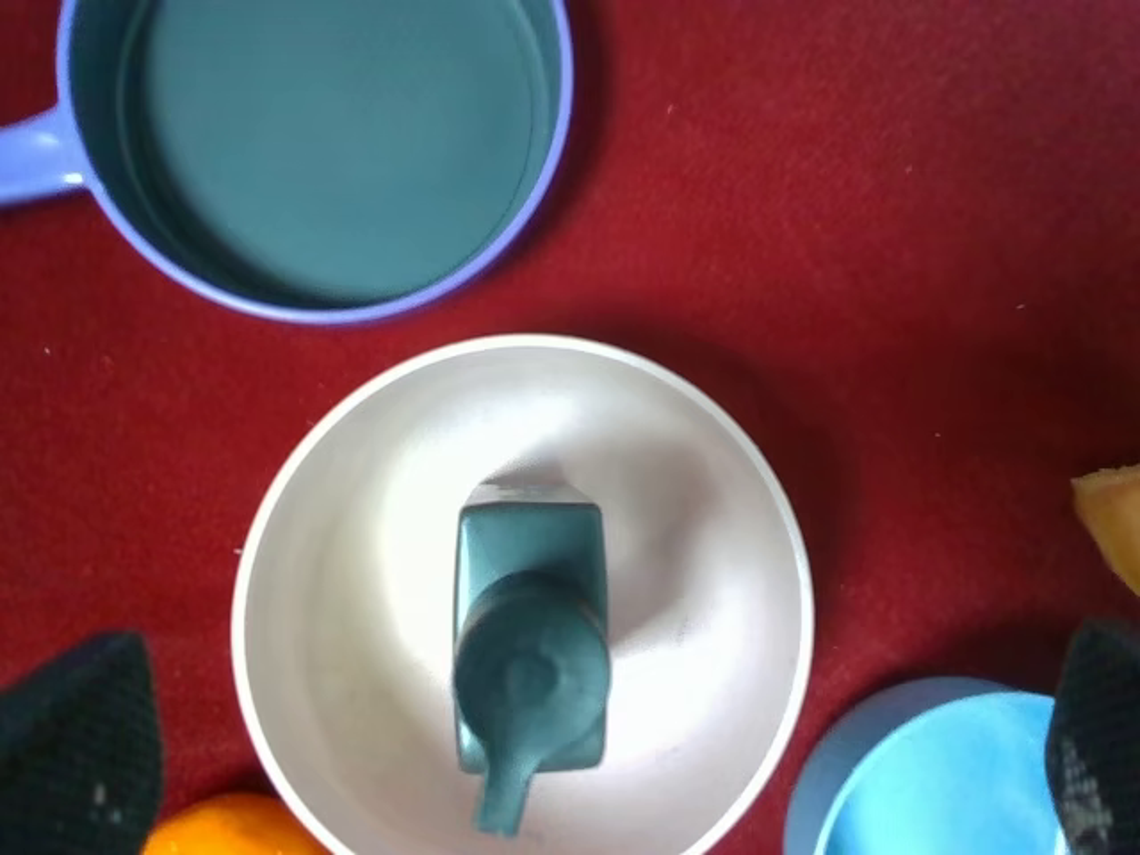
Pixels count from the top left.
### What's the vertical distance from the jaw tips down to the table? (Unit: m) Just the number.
0.232

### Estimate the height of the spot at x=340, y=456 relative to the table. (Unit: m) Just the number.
0.041

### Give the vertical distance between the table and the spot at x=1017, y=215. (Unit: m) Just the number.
0.000

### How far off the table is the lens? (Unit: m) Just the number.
0.356

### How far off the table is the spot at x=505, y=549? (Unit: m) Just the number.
0.108

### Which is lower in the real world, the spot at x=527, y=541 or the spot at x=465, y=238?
spot at x=465, y=238

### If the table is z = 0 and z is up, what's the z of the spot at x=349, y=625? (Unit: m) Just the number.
0.020

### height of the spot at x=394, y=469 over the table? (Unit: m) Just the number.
0.015

